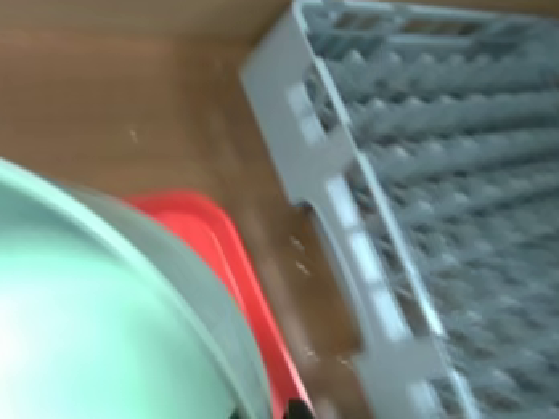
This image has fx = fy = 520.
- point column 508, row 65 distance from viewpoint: 71.9 cm.
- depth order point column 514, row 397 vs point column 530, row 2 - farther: Point column 530, row 2.
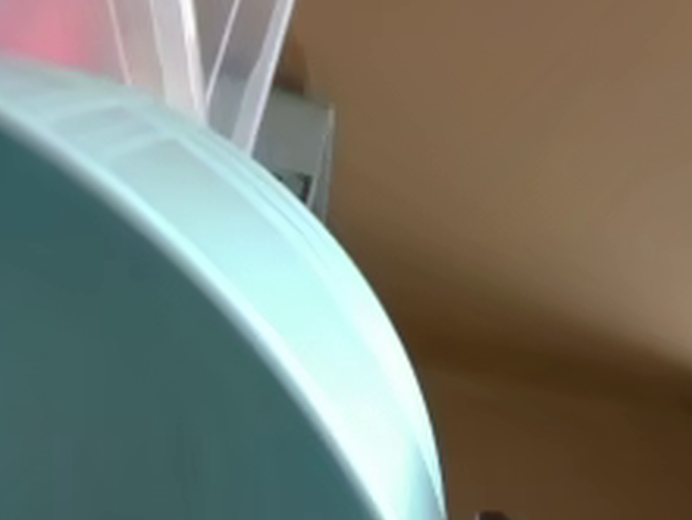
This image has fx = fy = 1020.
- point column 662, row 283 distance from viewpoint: 95.9 cm.
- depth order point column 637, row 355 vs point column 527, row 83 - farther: Point column 637, row 355.
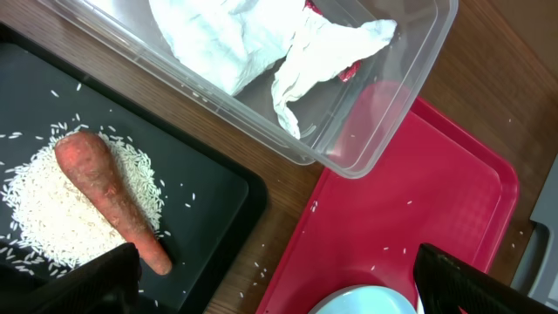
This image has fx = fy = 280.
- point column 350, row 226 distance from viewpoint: 33.6 cm.
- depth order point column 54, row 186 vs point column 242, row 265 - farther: Point column 242, row 265.
